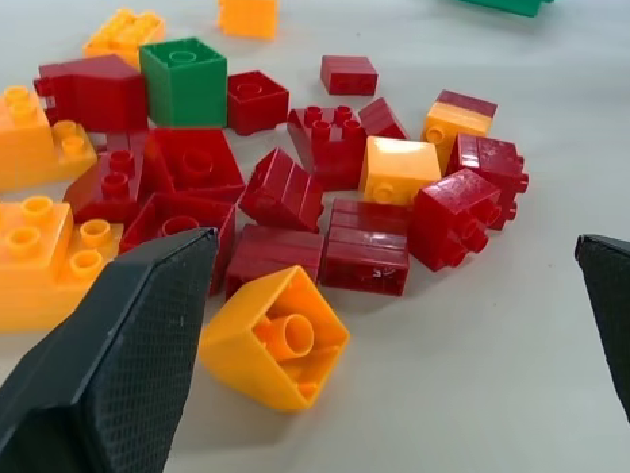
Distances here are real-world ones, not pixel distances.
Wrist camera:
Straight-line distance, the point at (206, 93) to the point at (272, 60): 4.4 inches.
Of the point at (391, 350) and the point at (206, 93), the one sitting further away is the point at (206, 93).
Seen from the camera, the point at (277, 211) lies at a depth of 7.7 inches.
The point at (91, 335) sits 2.6 inches from the camera.
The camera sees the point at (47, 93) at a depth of 9.6 inches.
